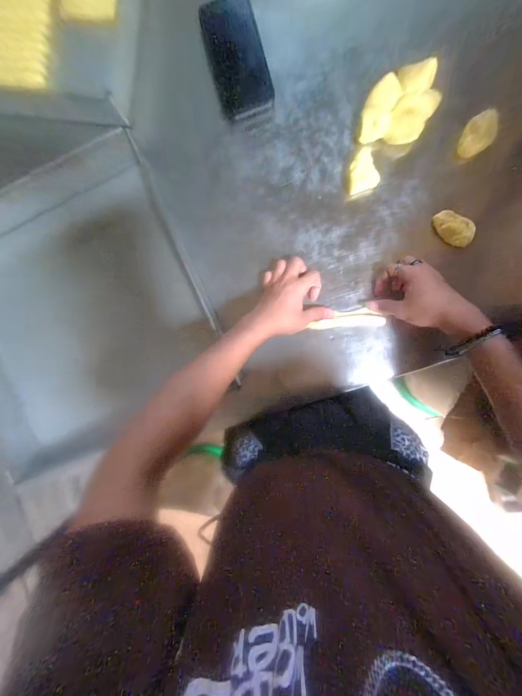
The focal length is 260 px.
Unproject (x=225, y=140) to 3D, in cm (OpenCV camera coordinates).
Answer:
(-5.8, -33.6, 42.0)

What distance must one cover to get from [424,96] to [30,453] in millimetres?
839

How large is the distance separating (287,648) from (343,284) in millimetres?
400

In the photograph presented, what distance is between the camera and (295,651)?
0.431ft

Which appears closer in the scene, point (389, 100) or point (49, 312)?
point (389, 100)

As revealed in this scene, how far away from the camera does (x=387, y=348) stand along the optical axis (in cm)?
41.2

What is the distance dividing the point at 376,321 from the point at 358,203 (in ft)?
0.604

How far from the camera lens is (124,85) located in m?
0.401

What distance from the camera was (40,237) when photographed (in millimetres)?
478

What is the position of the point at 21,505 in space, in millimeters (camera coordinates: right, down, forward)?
(-419, 276, 452)

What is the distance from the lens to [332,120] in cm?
39.8

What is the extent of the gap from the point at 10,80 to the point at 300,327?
23.31 inches

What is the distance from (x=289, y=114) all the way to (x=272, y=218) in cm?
16.0

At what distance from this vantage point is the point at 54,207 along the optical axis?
1.569 feet

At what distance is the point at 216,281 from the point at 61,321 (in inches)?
14.01

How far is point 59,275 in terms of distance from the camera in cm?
53.5

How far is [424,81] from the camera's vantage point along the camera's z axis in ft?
1.198

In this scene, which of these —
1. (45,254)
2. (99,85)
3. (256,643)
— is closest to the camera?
(256,643)

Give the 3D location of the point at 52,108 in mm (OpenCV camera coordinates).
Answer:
(-310, -356, 385)

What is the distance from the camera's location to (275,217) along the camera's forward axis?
41.7 cm

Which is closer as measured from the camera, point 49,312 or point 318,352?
point 318,352

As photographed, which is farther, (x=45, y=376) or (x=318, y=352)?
(x=45, y=376)

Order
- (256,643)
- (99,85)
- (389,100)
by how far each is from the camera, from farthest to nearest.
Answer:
(99,85) → (389,100) → (256,643)
